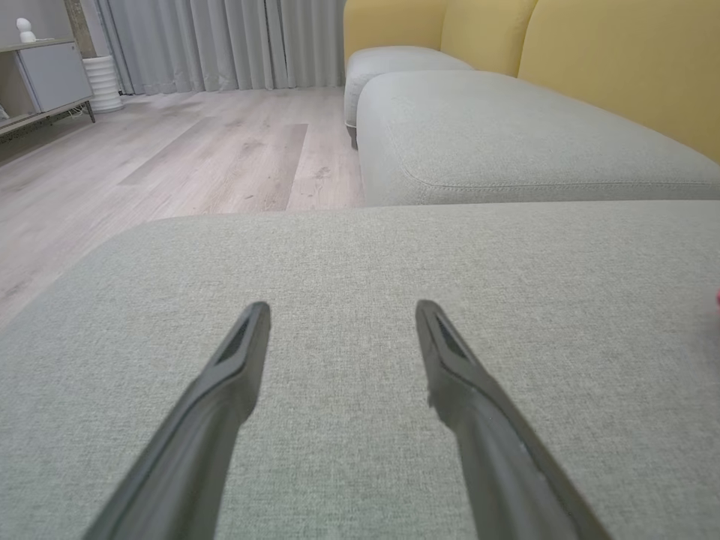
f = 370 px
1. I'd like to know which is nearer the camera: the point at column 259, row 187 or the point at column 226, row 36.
point at column 259, row 187
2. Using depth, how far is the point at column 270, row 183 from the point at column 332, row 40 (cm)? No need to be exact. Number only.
242
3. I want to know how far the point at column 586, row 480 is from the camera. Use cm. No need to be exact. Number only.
15
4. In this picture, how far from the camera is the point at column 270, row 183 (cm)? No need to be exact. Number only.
145
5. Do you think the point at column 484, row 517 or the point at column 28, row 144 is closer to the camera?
point at column 484, row 517
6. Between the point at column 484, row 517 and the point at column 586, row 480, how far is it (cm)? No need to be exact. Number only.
13
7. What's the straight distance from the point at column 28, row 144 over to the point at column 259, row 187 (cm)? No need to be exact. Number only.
171
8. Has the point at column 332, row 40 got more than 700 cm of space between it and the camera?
no
